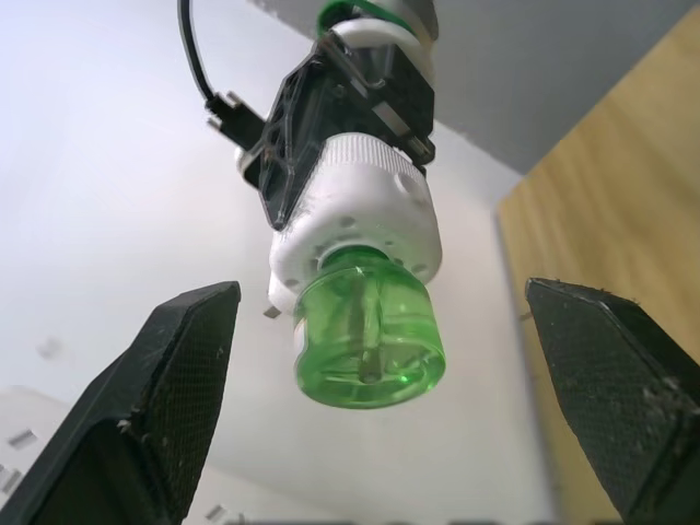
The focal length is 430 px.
(1) How wide is the green liquid bottle from the gripper's point of view?
A) 1.8 cm
B) 3.6 cm
Solution: B
